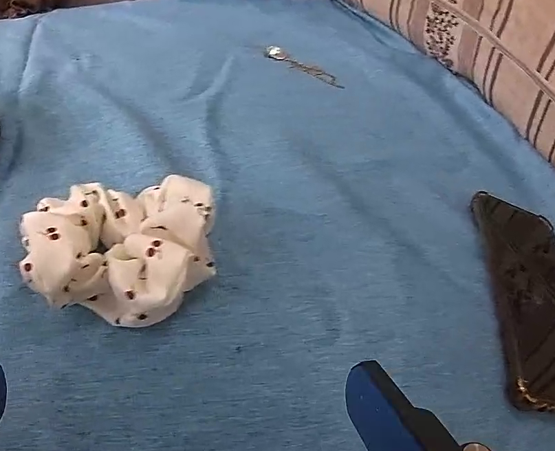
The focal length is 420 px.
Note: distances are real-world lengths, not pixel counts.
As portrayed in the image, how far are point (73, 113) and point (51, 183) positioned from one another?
0.261 feet

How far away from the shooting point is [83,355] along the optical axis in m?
0.151

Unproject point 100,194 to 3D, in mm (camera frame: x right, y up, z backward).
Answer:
(-81, 15, -182)

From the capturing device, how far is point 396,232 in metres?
0.241

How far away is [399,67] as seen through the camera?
1.434 ft

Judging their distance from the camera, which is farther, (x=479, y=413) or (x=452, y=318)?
(x=452, y=318)

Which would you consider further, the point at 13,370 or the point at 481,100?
the point at 481,100

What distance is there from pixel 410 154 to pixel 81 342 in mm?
261

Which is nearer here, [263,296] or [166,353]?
[166,353]

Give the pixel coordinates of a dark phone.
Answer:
[538,306]

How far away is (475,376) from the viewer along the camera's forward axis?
18.1 centimetres

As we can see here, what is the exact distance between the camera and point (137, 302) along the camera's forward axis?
0.478ft

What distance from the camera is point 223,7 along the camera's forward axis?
483 mm

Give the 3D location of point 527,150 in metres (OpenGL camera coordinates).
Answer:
(0.239, 0.069, -0.341)

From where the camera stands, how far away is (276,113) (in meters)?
0.313

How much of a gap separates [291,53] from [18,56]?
10.70 inches

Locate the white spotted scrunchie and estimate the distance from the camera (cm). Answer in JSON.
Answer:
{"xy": [122, 248], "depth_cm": 16.1}

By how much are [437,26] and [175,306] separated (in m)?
0.445

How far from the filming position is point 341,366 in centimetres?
17.2

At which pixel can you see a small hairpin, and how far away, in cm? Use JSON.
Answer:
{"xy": [307, 69], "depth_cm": 38.3}
